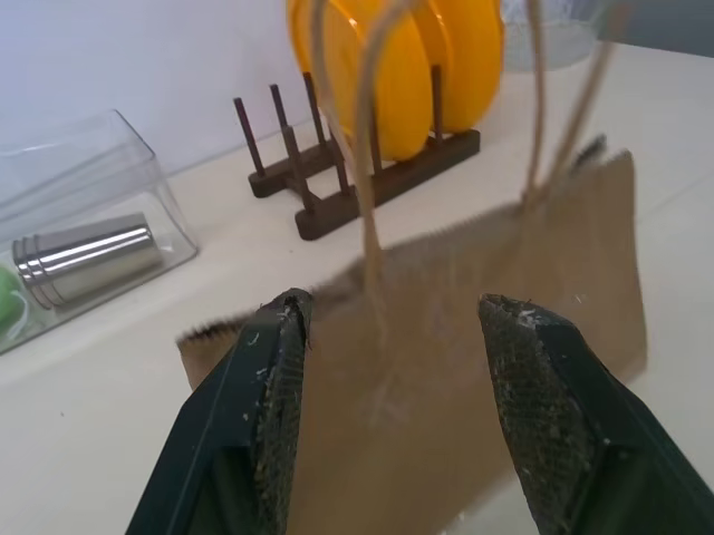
Prompt: Which sits in front relative to the camera, the surface at x=471, y=143 or the surface at x=615, y=275? Reply in plain English.
Response: The surface at x=615, y=275, it seems.

Prompt: Any idea how far the surface at x=450, y=178 is from the surface at x=471, y=143, in centimetres? Reply in plain English.
Response: About 4.9 cm apart.

Prompt: what depth is the surface at x=76, y=211 at
In centimetres, please. Reply in plain English.
Response: About 43.3 cm from the camera.

